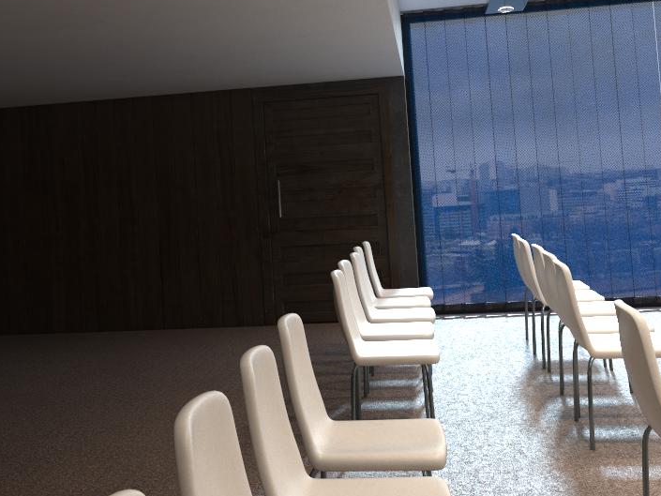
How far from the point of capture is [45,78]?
690 cm

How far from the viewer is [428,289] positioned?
7.01 metres

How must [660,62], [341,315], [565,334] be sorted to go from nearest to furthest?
[341,315] → [565,334] → [660,62]

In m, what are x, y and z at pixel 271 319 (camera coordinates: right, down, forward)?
(-0.61, 0.72, 8.55)

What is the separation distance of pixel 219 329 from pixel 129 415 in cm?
320

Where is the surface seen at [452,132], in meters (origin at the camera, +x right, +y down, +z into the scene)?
(1.26, -1.19, 8.45)

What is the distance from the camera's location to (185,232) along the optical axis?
28.2 feet

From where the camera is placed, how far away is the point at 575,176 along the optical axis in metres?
8.33

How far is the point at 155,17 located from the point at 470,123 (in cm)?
436

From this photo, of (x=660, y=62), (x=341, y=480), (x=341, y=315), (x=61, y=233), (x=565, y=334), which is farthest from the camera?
(x=61, y=233)

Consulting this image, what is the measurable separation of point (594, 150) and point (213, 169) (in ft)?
12.7

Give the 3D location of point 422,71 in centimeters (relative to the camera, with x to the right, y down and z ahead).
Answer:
(96, -183, 842)

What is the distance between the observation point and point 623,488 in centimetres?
370

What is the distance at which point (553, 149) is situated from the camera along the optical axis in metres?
8.33

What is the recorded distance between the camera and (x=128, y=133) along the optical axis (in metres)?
8.58

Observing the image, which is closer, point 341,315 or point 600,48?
point 341,315

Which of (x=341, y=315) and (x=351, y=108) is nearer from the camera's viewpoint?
(x=341, y=315)

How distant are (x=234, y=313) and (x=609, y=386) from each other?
13.8 feet

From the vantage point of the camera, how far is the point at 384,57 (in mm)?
7001

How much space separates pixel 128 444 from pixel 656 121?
606 cm

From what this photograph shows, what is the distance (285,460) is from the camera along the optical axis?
249 cm

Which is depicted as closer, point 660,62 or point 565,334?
point 565,334

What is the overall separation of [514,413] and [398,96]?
415 centimetres
